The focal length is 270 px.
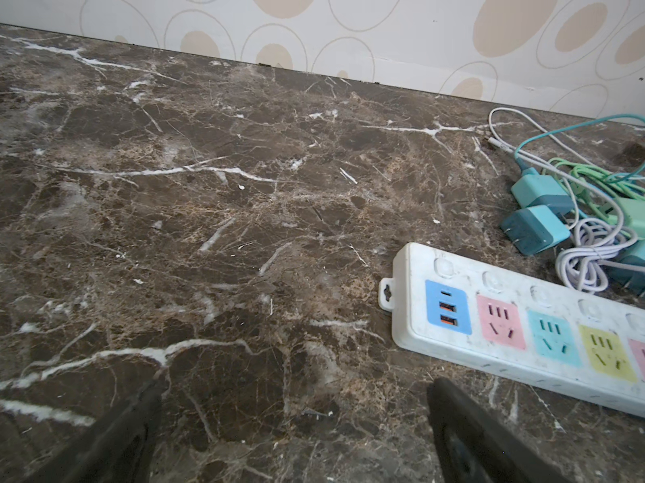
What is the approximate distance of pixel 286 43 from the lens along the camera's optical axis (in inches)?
15.93

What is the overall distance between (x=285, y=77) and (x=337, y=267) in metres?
0.283

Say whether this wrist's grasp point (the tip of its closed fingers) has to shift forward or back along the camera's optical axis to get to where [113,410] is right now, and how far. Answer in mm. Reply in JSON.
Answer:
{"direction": "back", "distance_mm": 23}

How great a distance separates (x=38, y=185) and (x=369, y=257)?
30.0 cm

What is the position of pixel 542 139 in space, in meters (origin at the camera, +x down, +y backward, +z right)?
(-0.143, -0.446, 0.327)

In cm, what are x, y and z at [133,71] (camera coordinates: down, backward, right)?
(-19.8, -31.2, -23.5)

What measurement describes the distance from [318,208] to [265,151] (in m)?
0.090

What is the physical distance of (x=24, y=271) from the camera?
0.175m

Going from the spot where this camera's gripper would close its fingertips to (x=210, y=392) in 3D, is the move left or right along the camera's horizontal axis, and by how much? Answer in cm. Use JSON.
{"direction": "left", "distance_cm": 6.3}

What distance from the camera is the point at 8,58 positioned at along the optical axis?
27.4 centimetres

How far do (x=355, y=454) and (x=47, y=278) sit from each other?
0.804 feet

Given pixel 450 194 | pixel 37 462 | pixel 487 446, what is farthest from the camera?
pixel 450 194

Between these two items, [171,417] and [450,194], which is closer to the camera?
[171,417]

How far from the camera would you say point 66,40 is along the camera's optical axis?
1.024 feet

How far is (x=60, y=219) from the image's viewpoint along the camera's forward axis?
0.658 ft

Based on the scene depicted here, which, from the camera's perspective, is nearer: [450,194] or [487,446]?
[487,446]

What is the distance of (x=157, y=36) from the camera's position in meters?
0.369

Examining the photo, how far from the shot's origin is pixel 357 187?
0.988 ft

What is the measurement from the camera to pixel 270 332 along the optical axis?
0.201 metres

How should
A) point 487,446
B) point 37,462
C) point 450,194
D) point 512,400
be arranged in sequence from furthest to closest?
point 450,194 > point 512,400 > point 37,462 > point 487,446

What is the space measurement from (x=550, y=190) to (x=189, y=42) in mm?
507

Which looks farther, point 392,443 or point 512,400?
point 512,400

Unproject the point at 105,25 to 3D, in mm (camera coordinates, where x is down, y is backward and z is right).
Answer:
(-285, -349, -306)

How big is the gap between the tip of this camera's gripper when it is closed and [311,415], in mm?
105

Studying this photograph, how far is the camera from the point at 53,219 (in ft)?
0.652

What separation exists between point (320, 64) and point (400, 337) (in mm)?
405

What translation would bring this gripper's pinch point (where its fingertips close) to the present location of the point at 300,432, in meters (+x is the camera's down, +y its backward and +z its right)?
(0.065, -0.081, -0.004)
